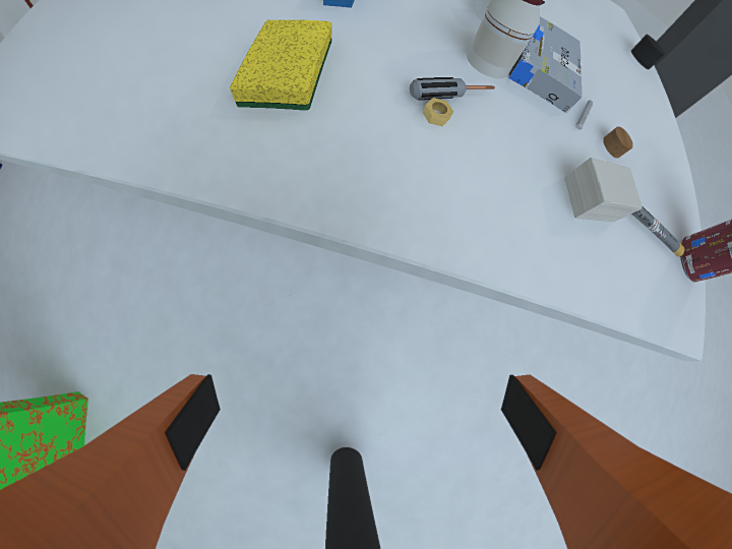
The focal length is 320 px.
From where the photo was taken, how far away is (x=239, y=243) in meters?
0.868

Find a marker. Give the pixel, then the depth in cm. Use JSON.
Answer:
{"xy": [659, 231], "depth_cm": 21.2}

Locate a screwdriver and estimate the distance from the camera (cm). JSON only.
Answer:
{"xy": [441, 87], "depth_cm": 20.8}

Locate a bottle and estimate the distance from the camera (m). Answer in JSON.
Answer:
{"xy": [503, 36], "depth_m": 0.187}

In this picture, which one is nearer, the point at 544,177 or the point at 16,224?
the point at 544,177

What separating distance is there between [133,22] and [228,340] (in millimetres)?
777

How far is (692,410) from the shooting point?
0.885 metres

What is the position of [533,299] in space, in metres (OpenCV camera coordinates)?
(0.116, 0.017, 0.197)

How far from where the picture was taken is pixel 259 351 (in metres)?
0.816

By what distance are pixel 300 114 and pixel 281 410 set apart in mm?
782

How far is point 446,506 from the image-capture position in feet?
2.505

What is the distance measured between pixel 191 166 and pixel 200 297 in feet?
2.425

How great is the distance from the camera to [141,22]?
228 mm

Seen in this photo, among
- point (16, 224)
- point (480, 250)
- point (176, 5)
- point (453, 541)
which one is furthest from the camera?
point (16, 224)

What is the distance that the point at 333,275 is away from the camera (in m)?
0.873

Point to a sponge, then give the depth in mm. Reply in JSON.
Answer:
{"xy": [283, 65], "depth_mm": 190}

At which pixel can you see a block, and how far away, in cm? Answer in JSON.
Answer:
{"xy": [602, 191], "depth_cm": 17.8}

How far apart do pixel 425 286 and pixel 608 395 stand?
84.4 centimetres

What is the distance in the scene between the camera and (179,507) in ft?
2.254

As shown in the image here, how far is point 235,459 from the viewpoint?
29.41 inches

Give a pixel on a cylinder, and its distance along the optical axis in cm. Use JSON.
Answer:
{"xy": [617, 142], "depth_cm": 21.9}

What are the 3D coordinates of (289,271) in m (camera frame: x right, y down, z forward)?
(-0.215, -0.007, 0.865)

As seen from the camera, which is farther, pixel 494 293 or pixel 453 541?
pixel 453 541
